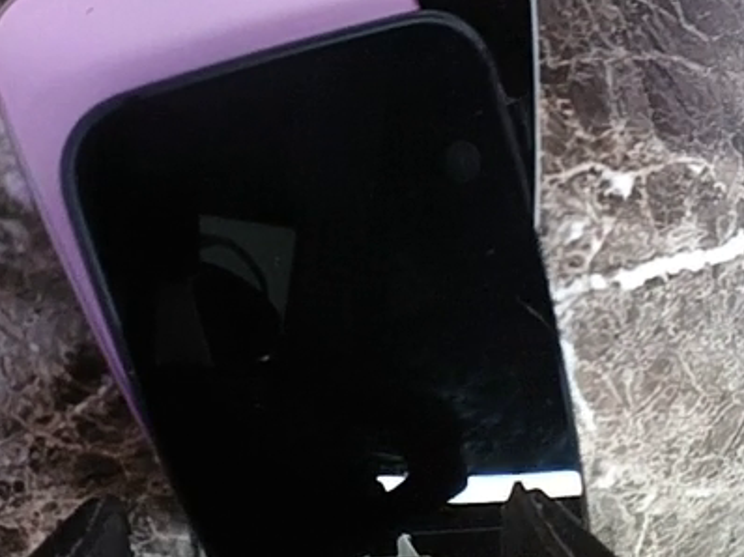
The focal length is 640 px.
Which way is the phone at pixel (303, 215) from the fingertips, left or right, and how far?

Left by 0.1 inches.

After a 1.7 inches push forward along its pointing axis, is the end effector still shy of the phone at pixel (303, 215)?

No.

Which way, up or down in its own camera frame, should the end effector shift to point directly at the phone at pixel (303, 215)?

Up.

